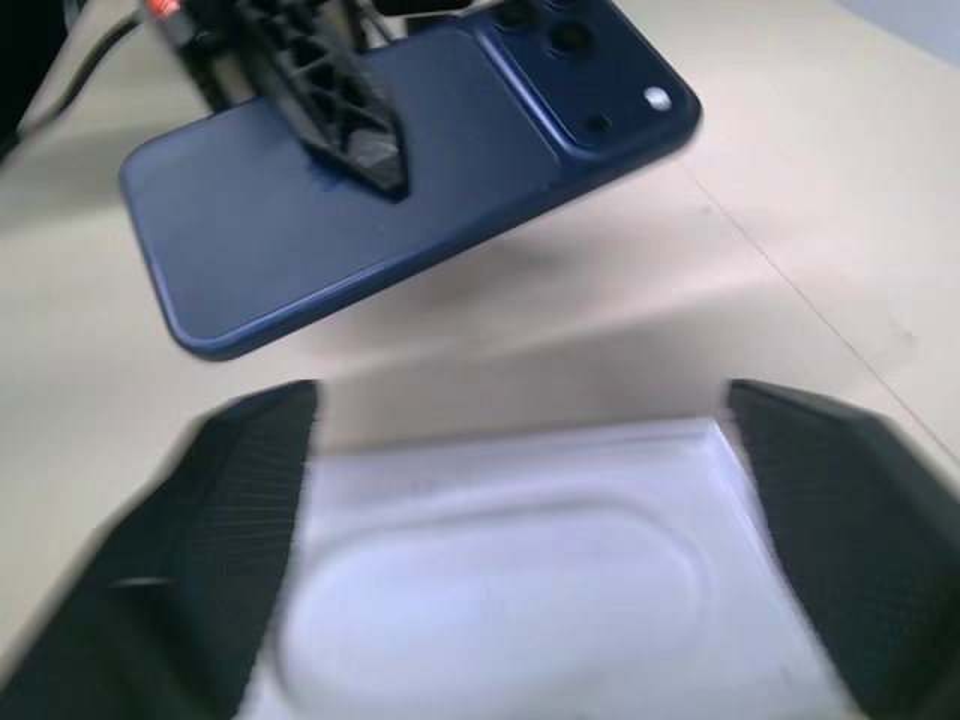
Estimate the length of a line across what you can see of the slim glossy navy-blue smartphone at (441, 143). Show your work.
Physical size ≈ 14.0 cm
Edges: (148, 267), (656, 54)
Apparent size = √((656 − 148)² + (267 − 54)²) = 551 px
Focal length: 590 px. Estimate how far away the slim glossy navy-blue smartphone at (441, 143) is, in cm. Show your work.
Depth = focal length × physical size ÷ apparent size = 590 × 14.0 ÷ 551 = 15.0 cm
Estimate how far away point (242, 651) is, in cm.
6.9
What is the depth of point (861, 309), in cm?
27.6
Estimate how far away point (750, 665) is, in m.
0.160
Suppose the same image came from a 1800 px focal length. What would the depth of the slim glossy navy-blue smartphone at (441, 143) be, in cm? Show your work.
Depth = focal length × physical size ÷ apparent size = 1800 × 14.0 ÷ 551 = 45.7 cm
